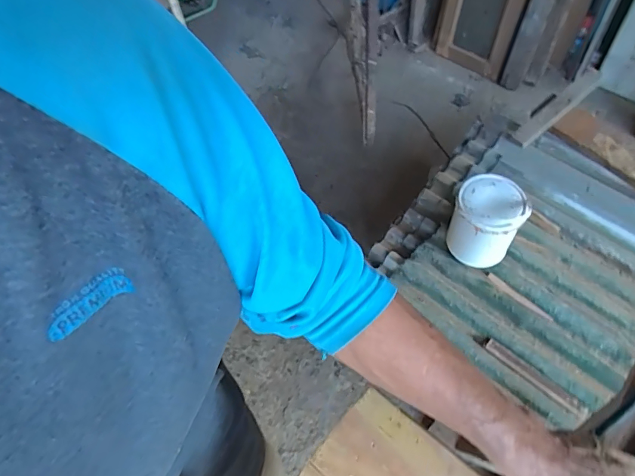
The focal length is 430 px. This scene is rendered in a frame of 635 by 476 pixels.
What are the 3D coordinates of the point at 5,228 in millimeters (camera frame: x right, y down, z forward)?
(-114, -3, 169)

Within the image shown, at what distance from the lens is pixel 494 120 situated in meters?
1.513

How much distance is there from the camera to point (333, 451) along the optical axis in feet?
1.322

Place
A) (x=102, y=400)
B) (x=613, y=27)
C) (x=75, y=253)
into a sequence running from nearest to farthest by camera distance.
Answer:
(x=75, y=253), (x=102, y=400), (x=613, y=27)

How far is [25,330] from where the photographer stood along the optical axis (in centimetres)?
18.9

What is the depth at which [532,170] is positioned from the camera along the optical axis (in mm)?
1322

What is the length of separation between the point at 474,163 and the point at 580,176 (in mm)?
344

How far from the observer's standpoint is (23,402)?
0.650ft

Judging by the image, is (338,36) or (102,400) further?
(338,36)

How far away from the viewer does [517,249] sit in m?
1.232

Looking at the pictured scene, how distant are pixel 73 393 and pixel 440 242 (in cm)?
114.8

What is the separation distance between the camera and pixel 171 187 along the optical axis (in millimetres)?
196

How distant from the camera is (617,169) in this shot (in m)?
1.289

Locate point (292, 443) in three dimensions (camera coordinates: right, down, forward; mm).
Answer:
(-68, 584, 1235)

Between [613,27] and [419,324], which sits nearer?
[419,324]

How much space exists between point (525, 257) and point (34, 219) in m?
1.275

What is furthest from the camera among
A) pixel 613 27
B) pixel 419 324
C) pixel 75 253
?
pixel 613 27

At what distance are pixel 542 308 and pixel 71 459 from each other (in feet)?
3.899

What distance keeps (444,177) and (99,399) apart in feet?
4.345

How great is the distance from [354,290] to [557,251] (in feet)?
3.607

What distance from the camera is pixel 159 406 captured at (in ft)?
0.960

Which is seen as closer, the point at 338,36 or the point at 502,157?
the point at 502,157

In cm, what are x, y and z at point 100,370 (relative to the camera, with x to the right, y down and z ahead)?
(-11.2, 6.9, 23.6)
